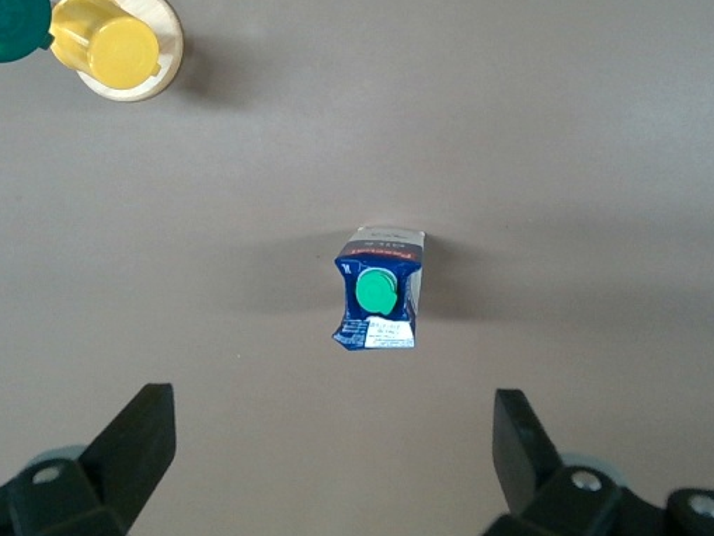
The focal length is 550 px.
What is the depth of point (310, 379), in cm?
65.0
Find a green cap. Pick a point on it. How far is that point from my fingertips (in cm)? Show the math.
Where the fingertips would meet: at (335, 419), depth: about 16.4 cm
Green cap: at (375, 285), depth: about 42.4 cm
Ahead = object depth - fingertip depth = 42.4 - 16.4 = 26.0 cm
Right of the fingertips: about 1.5 cm
Down from the fingertips: about -0.6 cm
Straight-line distance = sqrt(ahead^2 + right^2 + down^2) = sqrt(26.0^2 + 1.5^2 + (-0.6)^2) = 26.1 cm
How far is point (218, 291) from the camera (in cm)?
65.0
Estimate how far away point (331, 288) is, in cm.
63.7
